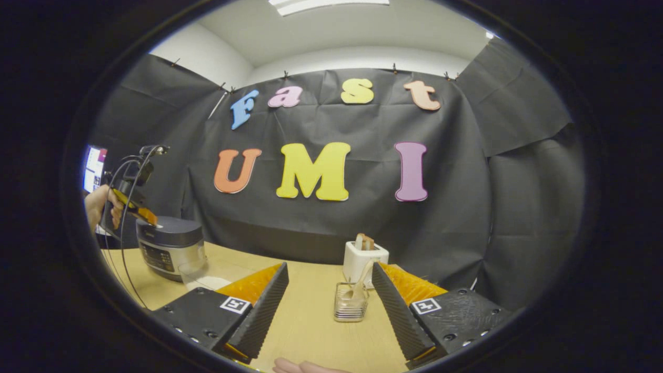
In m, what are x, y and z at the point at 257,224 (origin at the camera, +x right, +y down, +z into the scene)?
(-0.375, 0.210, 0.801)

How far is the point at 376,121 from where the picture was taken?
0.825 m

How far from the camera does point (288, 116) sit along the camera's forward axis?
92.9 centimetres

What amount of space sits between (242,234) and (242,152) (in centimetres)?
53.8

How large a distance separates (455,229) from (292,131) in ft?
3.286

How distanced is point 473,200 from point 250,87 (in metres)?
1.732

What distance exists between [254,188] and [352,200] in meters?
0.510

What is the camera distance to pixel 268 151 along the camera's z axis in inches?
35.27

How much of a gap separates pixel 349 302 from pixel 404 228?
516mm

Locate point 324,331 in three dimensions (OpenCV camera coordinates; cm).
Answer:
(-1.4, 35.9, 24.9)

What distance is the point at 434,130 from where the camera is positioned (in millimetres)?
718

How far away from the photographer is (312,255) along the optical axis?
2.477 ft

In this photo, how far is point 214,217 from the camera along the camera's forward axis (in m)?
0.847

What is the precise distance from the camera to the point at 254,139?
93.6 centimetres

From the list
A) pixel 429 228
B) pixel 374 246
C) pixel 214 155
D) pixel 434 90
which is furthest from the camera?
pixel 214 155

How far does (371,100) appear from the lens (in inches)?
33.86

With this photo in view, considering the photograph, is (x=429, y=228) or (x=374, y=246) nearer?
(x=374, y=246)

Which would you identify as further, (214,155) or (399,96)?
(214,155)

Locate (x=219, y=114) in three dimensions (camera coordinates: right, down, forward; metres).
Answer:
(-0.857, -0.667, 1.031)

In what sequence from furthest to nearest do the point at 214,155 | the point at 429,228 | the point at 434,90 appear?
the point at 214,155 > the point at 434,90 > the point at 429,228

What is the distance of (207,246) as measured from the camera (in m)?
0.745

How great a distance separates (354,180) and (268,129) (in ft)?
2.039

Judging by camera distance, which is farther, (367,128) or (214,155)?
(214,155)
